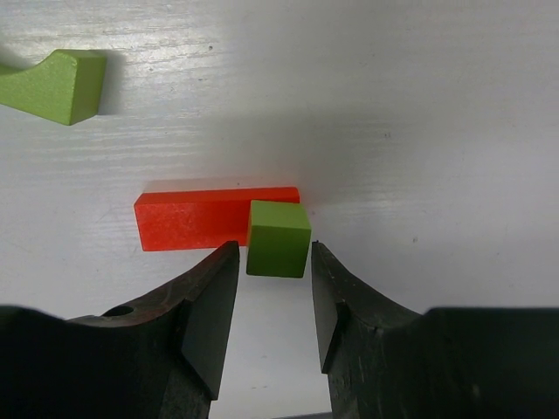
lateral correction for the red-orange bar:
Left
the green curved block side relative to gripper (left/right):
Left
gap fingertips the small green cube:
0.5 inches
